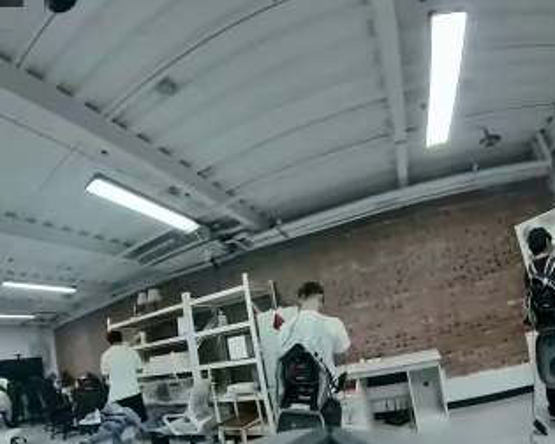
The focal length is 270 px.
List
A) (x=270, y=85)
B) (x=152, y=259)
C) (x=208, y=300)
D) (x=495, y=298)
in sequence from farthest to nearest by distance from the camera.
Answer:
(x=152, y=259)
(x=208, y=300)
(x=495, y=298)
(x=270, y=85)

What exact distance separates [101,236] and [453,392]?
16.349 feet

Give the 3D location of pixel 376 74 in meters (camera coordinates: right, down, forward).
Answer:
(0.686, -1.150, 1.928)

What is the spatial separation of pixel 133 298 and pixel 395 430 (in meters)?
4.924

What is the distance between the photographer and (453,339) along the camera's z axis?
7.864 feet

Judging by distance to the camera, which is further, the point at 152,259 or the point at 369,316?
the point at 152,259

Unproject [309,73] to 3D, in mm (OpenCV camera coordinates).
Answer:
(191, -1084, 1923)

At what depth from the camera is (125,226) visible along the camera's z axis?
3.471 meters

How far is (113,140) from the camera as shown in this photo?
1989 mm

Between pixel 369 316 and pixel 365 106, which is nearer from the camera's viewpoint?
pixel 365 106

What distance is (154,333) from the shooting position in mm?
4119

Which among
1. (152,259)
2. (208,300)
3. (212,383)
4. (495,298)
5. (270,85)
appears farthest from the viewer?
(152,259)

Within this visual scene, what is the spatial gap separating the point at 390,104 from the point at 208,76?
1.326m

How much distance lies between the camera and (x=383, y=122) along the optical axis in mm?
2394

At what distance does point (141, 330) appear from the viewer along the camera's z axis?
4225 mm

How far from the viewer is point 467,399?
6.773 ft

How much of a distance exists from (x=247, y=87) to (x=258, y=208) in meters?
1.860

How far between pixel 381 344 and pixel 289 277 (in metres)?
1.500

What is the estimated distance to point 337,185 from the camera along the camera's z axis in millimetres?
3358

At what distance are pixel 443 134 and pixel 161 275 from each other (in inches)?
182.51

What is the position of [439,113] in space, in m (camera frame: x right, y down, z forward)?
(1.138, -0.871, 1.783)

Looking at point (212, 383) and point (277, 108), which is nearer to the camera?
point (277, 108)

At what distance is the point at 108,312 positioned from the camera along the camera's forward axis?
511.5 cm
